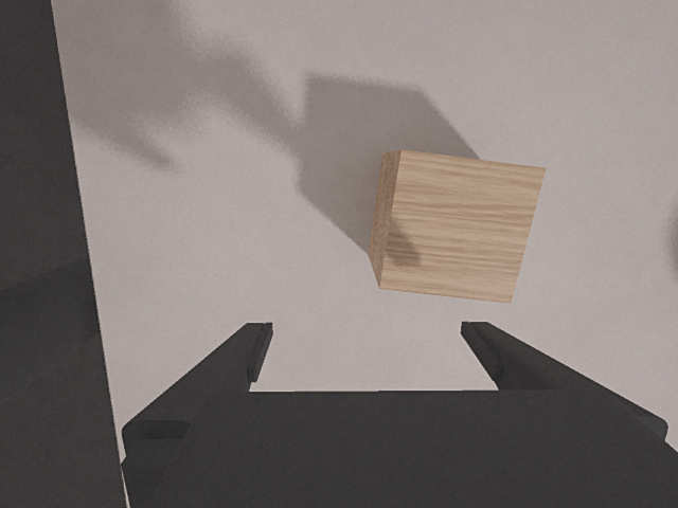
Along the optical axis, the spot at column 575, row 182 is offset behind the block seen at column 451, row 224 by 0.05 m.
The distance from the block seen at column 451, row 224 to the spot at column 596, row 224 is 0.11 m.
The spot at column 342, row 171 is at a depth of 0.18 m.
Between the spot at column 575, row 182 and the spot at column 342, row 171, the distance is 0.12 m.
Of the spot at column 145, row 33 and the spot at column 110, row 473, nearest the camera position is the spot at column 145, row 33.
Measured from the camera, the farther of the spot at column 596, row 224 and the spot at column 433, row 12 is the spot at column 596, row 224.
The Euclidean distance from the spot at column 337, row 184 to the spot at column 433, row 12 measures 0.09 m.
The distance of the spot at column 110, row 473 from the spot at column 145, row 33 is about 1.72 m.
